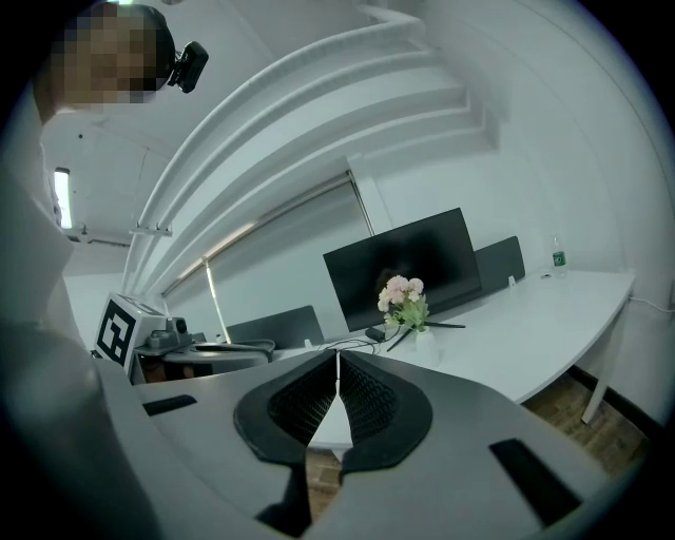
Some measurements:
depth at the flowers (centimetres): 43
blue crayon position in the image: Not in view
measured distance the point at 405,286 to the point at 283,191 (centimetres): 98
